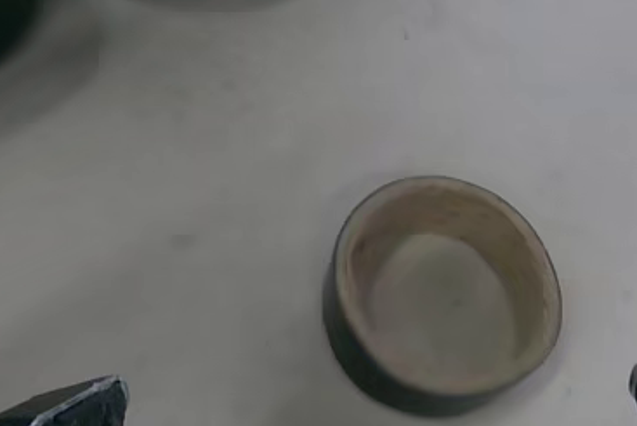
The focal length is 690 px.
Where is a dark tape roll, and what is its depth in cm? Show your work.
Location: (443, 206)
Edge pixels: (371, 195), (499, 392)
Span in pixels = sqrt((499 - 371)^2 + (392 - 195)^2) = 235 px
Real span ≈ 5.1 cm
Distance = focal length * real span / span in pixels = 690 * 5.1 / 235 = 15.0 cm
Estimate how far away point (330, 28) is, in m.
0.182
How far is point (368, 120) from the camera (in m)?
0.172
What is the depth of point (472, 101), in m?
0.179
